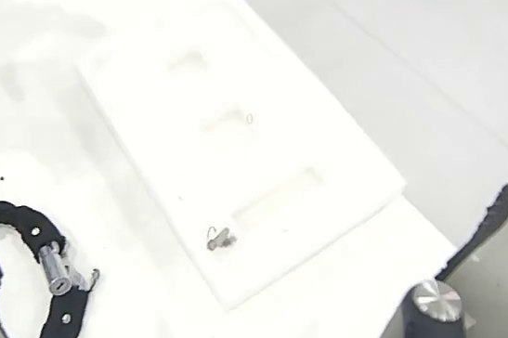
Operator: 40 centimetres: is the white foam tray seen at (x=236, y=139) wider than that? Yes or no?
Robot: no
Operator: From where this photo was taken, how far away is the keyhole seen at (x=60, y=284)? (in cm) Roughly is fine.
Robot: 38 centimetres
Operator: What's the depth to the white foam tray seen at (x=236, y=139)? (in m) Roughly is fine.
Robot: 0.44 metres
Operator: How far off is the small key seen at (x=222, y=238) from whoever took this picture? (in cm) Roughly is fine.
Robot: 39 centimetres
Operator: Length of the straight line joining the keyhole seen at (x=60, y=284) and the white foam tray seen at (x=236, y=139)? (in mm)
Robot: 207 millimetres
